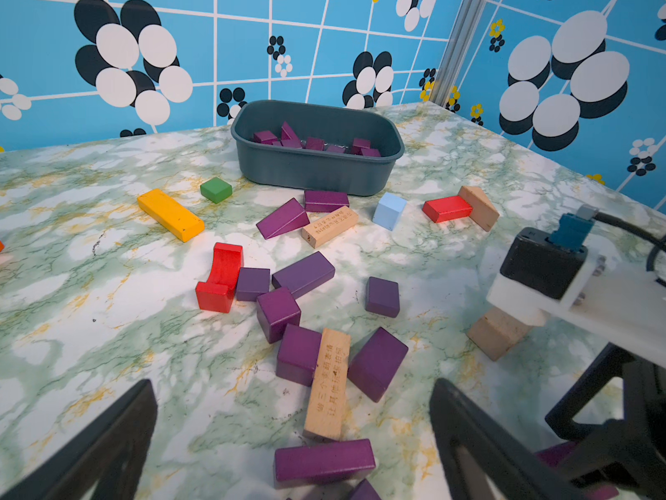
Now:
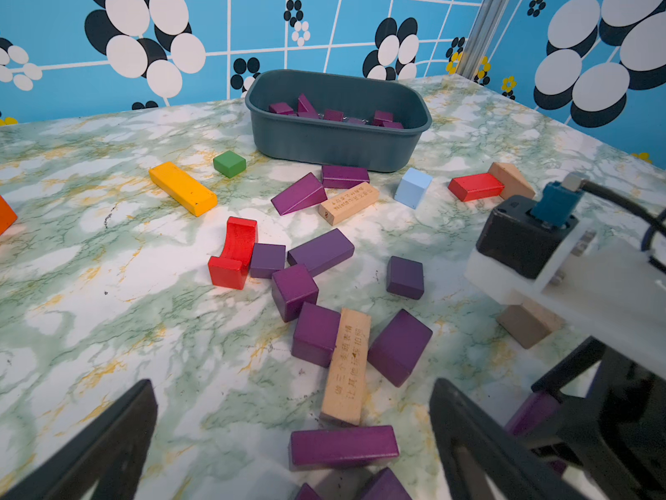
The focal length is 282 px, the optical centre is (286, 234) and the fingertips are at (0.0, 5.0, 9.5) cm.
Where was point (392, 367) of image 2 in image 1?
[371, 384]
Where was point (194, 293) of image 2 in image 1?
[181, 318]
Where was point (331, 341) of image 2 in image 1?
[312, 361]
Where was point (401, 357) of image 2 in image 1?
[379, 373]
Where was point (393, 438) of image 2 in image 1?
[370, 451]
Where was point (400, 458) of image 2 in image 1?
[379, 471]
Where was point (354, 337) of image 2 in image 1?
[334, 356]
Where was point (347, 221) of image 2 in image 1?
[328, 244]
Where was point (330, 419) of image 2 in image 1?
[313, 436]
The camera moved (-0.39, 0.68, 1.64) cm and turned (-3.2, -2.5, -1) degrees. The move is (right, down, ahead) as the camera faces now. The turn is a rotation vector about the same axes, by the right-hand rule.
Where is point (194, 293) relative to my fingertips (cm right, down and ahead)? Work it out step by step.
In image 1: (181, 318)
Lens distortion: small
Without the rotation = (181, 318) rotated by (3.2, 2.5, 1) degrees = (195, 298)
Shift in y = 298 - 293 = 5 px, too small to triangulate
Estimated depth ≈ 24.8 cm
Right of the camera ≈ -8.2 cm
Down from the camera ≈ 4.9 cm
Offset = (right, down, depth) - fingertips = (-8.2, 4.9, 24.8) - (0.0, 5.0, 9.5) = (-8.2, -0.1, 15.3) cm
Is that point where the fingertips would close? no
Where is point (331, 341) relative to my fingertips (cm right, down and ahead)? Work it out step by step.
In image 1: (312, 361)
Lens distortion: small
Without the rotation = (312, 361) rotated by (3.2, 2.5, 1) degrees = (322, 344)
Shift in x = 322 - 331 = -9 px, too small to triangulate
Estimated depth ≈ 19.8 cm
Right of the camera ≈ 3.1 cm
Down from the camera ≈ 7.1 cm
Offset = (right, down, depth) - fingertips = (3.1, 7.1, 19.8) - (0.0, 5.0, 9.5) = (3.1, 2.1, 10.3) cm
Is that point where the fingertips would close? no
